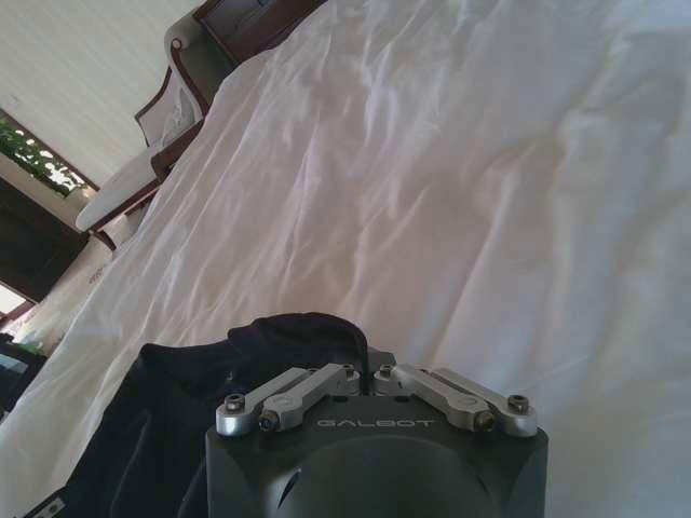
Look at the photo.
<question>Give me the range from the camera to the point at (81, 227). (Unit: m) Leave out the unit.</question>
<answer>3.344</answer>
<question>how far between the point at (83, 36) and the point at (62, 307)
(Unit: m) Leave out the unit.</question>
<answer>2.078</answer>
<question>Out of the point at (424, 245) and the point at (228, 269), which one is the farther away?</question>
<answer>point at (228, 269)</answer>
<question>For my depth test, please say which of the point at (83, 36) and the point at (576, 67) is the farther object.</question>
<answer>point at (83, 36)</answer>
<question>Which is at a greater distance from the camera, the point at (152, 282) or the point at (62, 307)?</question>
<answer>point at (62, 307)</answer>
